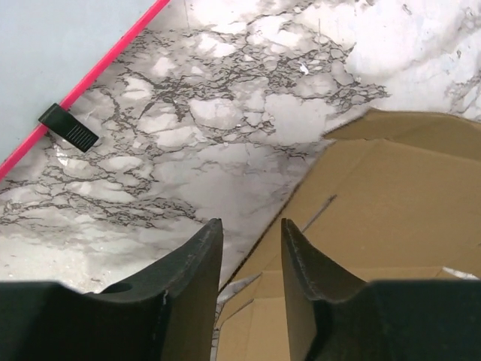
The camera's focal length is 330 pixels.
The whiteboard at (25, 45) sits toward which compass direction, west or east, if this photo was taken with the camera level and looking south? East.
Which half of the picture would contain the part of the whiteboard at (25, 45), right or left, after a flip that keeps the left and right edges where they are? Left.
